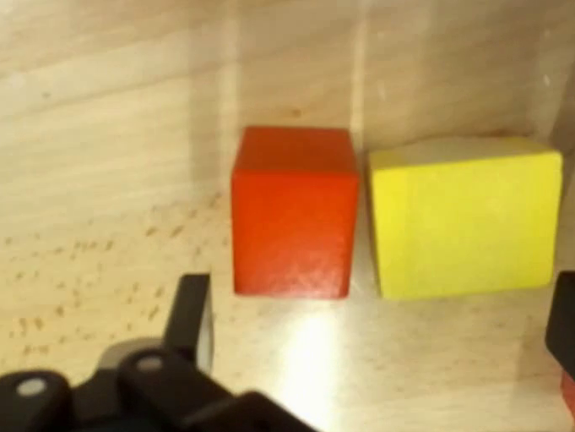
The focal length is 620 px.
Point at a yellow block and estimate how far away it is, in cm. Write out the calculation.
Location: (464, 188)
Endpoints: (374, 223), (557, 207)
Size in pixels = √((557 - 374)² + (223 - 207)²) = 184 px
Physical size ≈ 3.9 cm
Distance = focal length × physical size / size in pixels = 620 × 3.9 / 184 = 13.1 cm
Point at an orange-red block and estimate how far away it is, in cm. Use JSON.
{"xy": [295, 172], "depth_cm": 13.3}
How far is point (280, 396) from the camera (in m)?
0.207
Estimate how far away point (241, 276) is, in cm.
14.4
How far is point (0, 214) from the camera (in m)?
0.175
